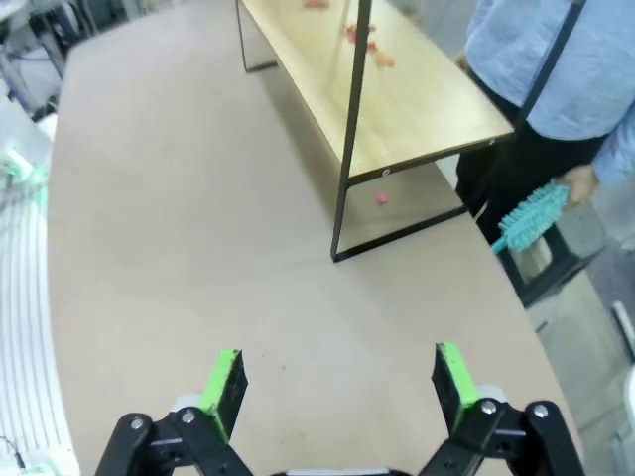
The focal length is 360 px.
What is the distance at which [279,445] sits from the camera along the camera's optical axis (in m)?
0.335

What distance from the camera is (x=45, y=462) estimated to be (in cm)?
44.2

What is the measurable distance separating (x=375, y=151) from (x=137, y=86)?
1.973 ft

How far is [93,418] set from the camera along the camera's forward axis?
0.359 metres

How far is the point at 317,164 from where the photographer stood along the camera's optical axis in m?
0.490

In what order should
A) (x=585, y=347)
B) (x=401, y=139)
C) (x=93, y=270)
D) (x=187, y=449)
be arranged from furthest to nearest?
1. (x=585, y=347)
2. (x=93, y=270)
3. (x=401, y=139)
4. (x=187, y=449)

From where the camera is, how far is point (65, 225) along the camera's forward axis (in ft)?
1.652

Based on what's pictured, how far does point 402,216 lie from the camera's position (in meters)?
0.437

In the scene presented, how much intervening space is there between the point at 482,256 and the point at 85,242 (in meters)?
0.554

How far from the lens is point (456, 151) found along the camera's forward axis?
281mm

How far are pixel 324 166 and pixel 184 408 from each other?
425 millimetres

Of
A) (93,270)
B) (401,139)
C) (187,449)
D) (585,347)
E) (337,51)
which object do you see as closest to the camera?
(187,449)

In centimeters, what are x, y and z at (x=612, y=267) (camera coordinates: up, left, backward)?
(-8.1, -130.4, -115.6)

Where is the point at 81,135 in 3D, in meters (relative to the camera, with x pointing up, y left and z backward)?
(0.225, 0.451, -0.603)

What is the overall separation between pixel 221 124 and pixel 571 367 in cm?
134.0

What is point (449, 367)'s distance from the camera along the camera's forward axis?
4.52 inches

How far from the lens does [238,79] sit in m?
0.602

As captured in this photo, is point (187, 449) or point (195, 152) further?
point (195, 152)

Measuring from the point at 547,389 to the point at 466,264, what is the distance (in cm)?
17.6

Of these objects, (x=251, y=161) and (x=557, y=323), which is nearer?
(x=251, y=161)

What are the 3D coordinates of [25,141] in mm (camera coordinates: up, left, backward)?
(256, 675, -652)

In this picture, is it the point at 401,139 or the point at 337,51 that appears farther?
the point at 337,51

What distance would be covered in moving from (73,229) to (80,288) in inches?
4.39
